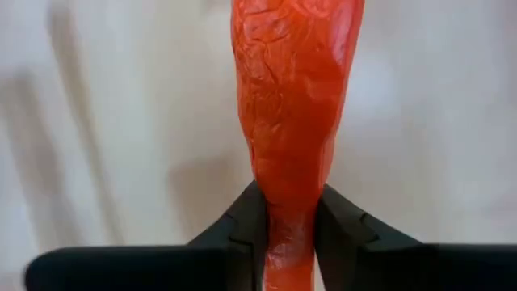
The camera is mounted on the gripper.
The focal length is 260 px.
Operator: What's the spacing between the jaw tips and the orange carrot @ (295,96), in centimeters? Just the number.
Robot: 5.4
